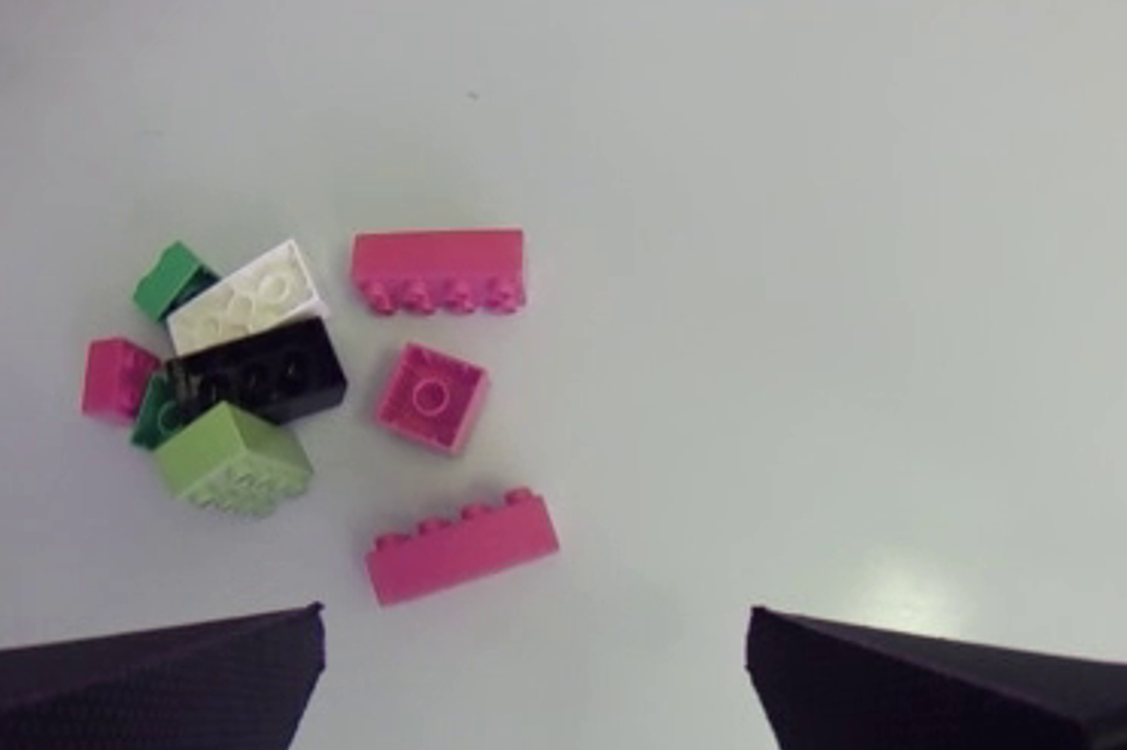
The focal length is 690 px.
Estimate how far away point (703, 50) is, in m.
0.287
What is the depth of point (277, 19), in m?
0.303
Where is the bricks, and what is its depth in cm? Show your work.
Location: (463, 545)
Edges: (371, 576), (550, 516)
Size in the image = √((550 - 371)² + (576 - 516)²) = 189 px
Real size ≈ 6.3 cm
Depth = focal length · real size / size in the image = 690 · 6.3 / 189 = 23.0 cm
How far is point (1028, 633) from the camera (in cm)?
23.8
